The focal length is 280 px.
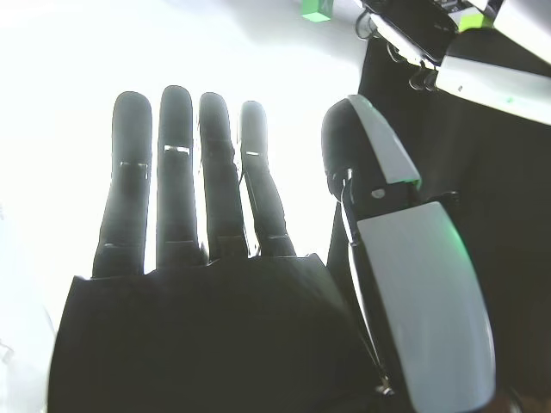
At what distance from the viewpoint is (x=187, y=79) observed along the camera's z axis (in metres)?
0.33

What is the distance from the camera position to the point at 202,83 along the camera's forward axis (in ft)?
1.13
